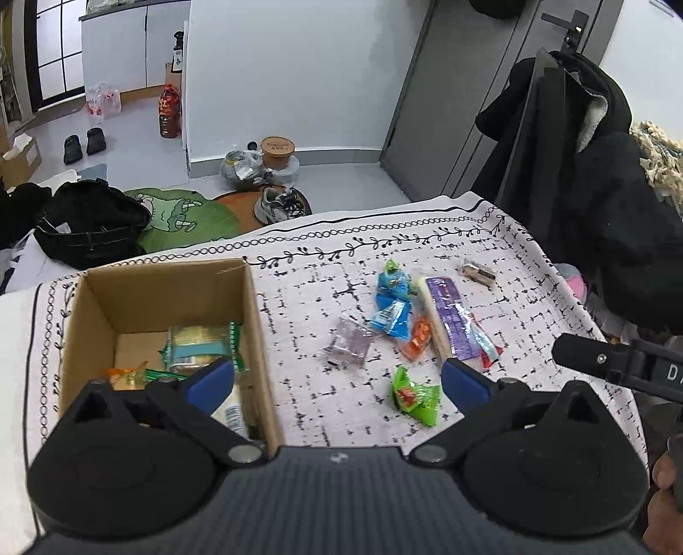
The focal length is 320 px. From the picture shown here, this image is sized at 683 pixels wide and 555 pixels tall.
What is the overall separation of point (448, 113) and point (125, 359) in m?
1.239

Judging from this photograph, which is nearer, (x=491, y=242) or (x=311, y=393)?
(x=311, y=393)

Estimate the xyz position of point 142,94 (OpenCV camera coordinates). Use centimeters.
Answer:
(-134.4, -130.4, 157.8)

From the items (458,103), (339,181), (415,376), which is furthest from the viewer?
(339,181)

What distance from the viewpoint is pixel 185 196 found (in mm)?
1065

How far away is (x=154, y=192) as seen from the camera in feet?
3.460

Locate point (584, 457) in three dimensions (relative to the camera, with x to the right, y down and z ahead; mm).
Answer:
(54, 38, 46)

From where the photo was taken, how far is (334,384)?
0.290 m

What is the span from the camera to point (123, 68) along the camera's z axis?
136.6 centimetres

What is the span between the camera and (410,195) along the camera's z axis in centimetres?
135.3

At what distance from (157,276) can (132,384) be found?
92 millimetres

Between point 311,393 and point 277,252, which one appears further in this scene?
point 277,252

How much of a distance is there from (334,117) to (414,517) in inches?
55.70

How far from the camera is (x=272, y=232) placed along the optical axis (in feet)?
1.311

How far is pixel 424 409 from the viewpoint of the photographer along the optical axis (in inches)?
10.51

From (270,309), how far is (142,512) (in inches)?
11.78

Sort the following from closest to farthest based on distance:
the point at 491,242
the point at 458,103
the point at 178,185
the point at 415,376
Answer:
1. the point at 415,376
2. the point at 491,242
3. the point at 458,103
4. the point at 178,185

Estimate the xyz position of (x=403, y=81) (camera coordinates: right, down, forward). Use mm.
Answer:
(289, -895, 1175)

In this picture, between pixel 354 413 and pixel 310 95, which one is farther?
pixel 310 95

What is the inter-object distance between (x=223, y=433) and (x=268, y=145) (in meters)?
1.210

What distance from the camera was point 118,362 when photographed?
0.247 meters

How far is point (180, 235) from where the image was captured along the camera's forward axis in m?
0.938

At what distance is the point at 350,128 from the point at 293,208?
605mm
